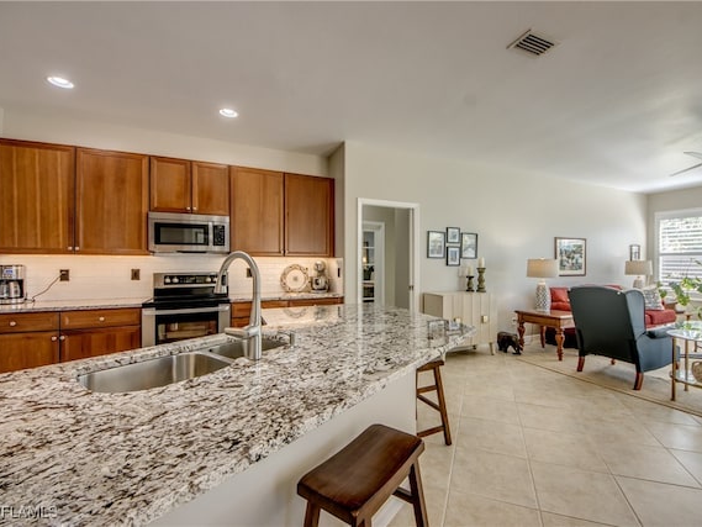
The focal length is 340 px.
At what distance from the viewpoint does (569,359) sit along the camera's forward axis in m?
4.26

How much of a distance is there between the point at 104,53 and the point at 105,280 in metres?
2.18

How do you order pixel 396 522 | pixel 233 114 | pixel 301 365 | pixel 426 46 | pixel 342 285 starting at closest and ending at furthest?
pixel 301 365, pixel 396 522, pixel 426 46, pixel 233 114, pixel 342 285

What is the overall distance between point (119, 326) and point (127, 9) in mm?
2437

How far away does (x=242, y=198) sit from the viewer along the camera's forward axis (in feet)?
12.5

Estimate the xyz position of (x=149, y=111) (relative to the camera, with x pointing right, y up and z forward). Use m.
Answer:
(-1.84, 1.40, 3.19)

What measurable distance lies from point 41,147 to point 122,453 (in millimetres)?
3656

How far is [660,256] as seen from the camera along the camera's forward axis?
630 centimetres

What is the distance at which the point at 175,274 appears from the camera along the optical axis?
3583 millimetres

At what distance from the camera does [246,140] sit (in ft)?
12.8

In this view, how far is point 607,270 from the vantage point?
602cm

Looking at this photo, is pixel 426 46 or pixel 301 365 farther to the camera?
pixel 426 46

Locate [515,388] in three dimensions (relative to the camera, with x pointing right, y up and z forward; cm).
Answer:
(166, -126, 331)

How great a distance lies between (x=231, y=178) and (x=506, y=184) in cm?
395

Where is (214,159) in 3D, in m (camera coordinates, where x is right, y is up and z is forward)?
(-1.55, 1.18, 3.92)

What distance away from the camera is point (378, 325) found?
193cm

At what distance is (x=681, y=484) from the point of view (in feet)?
6.04

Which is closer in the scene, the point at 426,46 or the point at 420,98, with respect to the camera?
the point at 426,46

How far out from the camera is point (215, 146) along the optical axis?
3.92 metres

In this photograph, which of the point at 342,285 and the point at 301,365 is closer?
the point at 301,365

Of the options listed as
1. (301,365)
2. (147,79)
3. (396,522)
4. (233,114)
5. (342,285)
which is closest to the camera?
(301,365)

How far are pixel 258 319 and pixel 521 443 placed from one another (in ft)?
6.83

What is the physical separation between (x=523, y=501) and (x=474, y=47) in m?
2.73
